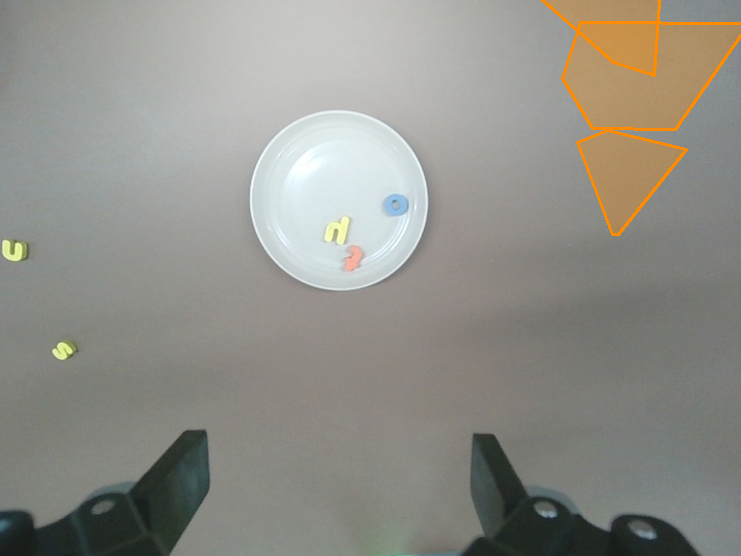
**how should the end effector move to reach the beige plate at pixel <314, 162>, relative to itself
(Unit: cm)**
left 5.3, up 15.1, forward 36.3

